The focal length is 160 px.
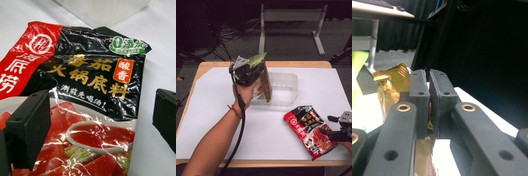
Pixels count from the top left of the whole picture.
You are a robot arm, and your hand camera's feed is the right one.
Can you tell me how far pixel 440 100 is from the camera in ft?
0.277

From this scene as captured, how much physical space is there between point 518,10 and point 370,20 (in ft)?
5.221

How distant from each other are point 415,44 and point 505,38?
1.828m

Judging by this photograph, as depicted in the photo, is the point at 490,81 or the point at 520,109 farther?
the point at 490,81

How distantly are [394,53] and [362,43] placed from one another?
872mm

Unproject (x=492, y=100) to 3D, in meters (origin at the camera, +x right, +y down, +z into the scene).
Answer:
(0.359, 0.090, 1.177)

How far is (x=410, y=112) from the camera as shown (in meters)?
0.071

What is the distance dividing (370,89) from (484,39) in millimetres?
1102

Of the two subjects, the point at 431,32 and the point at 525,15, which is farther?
the point at 431,32

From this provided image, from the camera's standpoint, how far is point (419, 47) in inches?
56.11

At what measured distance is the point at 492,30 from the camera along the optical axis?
3.731ft

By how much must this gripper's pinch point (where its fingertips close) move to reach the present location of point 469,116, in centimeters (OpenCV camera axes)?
(2.0, 1.0, -3.9)

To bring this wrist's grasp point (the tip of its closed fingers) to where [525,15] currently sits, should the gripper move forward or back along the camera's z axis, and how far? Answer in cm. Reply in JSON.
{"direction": "forward", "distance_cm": 88.4}

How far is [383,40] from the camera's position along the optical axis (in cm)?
220.2

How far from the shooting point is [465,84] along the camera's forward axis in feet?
4.322

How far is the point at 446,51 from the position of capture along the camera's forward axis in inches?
56.13

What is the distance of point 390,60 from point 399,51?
485 mm

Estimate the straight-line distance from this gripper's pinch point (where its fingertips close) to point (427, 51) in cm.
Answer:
141.8

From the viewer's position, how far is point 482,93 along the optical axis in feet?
4.014

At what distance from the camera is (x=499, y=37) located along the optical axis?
43.66 inches

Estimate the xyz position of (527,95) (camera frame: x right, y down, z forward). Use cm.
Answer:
(51.1, 4.6, 102.6)

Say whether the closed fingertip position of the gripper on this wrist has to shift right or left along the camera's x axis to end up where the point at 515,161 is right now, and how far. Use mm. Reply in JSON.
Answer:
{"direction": "right", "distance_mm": 30}

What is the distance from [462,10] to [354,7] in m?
0.800

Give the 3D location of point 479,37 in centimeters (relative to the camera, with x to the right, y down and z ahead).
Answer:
(27.8, -37.0, 120.7)

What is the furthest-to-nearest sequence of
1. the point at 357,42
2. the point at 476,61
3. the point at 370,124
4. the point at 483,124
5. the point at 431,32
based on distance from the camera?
the point at 357,42 > the point at 431,32 > the point at 476,61 > the point at 370,124 > the point at 483,124

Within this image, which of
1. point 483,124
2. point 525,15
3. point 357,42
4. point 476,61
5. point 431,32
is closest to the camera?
point 483,124

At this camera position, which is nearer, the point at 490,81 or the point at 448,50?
the point at 490,81
